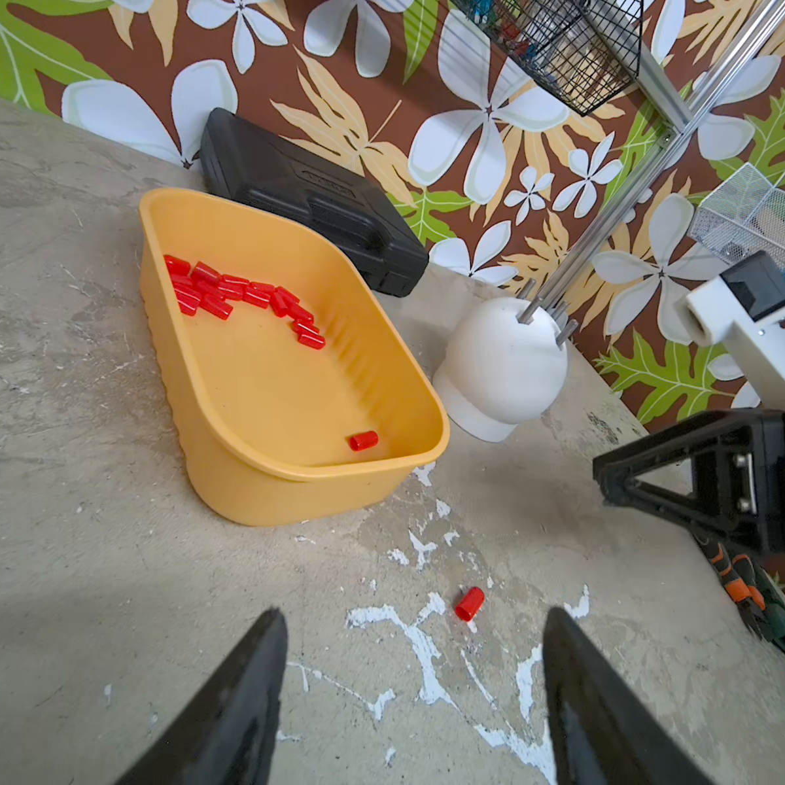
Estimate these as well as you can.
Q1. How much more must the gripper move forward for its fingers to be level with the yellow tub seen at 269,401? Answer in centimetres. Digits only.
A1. 20.9

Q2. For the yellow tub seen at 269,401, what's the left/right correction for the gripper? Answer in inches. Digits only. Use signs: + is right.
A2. -4.2

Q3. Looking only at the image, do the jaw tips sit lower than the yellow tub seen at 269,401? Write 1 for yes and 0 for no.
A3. 1

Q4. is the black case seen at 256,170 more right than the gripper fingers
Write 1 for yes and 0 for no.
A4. 0

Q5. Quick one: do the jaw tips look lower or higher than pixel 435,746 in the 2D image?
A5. higher

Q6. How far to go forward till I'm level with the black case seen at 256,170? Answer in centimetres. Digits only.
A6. 39.7

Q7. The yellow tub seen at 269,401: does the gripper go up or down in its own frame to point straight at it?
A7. down

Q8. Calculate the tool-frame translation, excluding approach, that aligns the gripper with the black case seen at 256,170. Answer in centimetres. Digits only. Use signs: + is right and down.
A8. [-15.5, -7.0]

